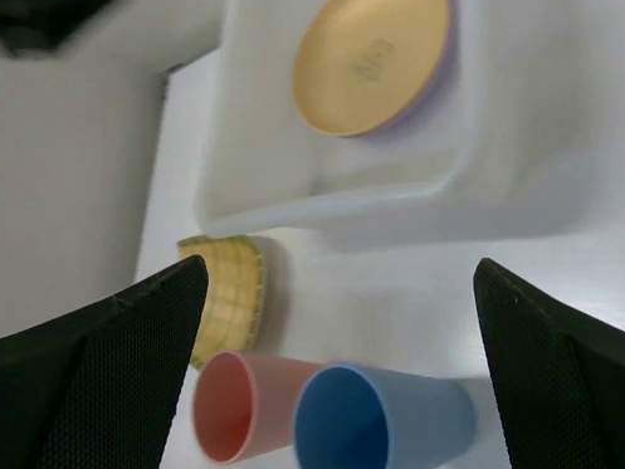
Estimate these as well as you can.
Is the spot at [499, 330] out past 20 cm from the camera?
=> Nope.
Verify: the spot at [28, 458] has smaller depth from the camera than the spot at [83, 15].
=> Yep.
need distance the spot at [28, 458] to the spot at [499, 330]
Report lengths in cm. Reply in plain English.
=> Approximately 9.7 cm.
